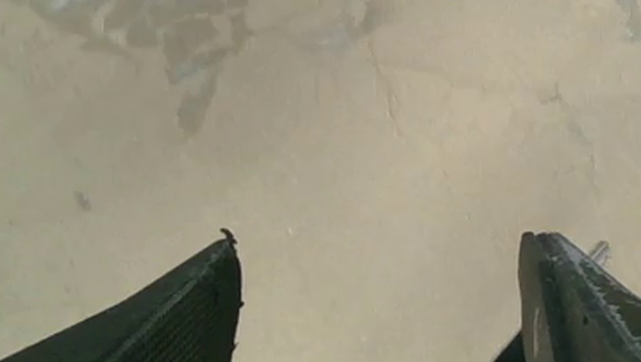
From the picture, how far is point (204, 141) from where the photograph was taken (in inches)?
14.48

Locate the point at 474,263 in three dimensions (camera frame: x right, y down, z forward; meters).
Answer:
(0.071, 0.038, 0.351)

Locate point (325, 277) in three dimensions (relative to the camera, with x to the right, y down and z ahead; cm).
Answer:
(0.4, 4.2, 34.6)

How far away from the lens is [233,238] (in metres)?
0.352

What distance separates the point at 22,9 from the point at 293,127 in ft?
0.474

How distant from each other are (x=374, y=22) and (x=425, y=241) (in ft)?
0.393

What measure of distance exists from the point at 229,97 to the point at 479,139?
0.404ft

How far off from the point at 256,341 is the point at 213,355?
0.215 metres

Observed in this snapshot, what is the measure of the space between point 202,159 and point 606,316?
28.3 cm

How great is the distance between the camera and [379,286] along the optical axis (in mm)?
346

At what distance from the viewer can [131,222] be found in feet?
1.158

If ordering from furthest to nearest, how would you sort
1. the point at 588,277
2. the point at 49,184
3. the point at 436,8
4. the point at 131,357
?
1. the point at 436,8
2. the point at 49,184
3. the point at 588,277
4. the point at 131,357

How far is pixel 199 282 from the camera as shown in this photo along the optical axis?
0.119 meters

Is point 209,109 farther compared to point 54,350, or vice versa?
point 209,109

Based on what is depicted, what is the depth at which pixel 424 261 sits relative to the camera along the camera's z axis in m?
0.350

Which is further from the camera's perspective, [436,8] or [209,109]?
[436,8]

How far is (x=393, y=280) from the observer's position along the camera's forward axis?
0.347m

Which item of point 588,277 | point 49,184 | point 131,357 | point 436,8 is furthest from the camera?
point 436,8

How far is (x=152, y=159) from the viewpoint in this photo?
36.4 centimetres

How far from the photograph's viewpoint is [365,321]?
0.340 metres

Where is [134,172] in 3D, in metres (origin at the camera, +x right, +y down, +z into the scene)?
(-0.082, -0.005, 0.361)

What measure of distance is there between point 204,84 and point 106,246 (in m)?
0.088
